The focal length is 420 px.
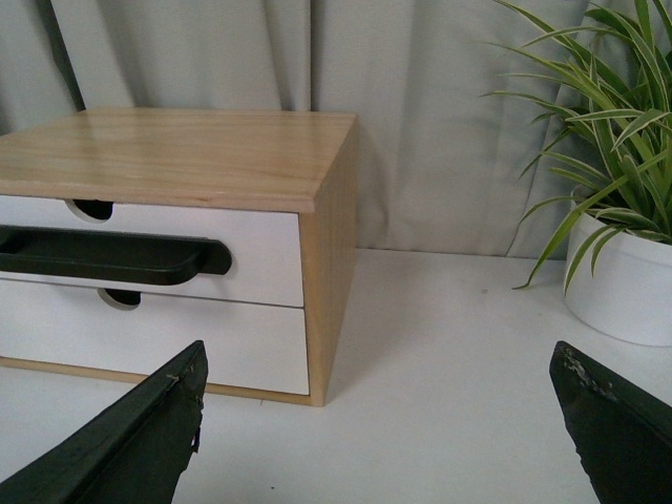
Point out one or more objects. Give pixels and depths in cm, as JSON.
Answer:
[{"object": "drawer", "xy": [263, 247], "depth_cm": 29.9}]

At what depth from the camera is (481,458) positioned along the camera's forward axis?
1.130 feet

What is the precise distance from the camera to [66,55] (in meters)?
0.522

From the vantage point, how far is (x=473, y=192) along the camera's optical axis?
556mm

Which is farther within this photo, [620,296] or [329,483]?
[620,296]

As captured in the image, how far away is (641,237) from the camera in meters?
0.394

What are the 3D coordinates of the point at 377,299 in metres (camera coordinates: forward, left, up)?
(0.527, -0.052, -0.054)

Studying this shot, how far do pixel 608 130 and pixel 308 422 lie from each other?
0.399 meters

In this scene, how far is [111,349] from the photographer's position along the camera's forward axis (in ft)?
1.265

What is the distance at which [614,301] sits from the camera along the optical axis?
0.443 metres

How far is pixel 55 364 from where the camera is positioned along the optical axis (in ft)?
1.361

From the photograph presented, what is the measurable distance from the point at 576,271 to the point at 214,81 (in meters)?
0.482

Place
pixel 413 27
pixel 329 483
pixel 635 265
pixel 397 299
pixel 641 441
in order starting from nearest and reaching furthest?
pixel 641 441, pixel 329 483, pixel 635 265, pixel 413 27, pixel 397 299

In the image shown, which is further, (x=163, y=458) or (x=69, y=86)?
(x=69, y=86)

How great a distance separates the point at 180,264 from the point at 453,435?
0.882 ft

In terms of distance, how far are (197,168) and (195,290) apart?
96 millimetres

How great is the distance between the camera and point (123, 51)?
51.2 cm

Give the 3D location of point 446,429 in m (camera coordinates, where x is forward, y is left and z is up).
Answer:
(0.368, -0.097, -0.153)
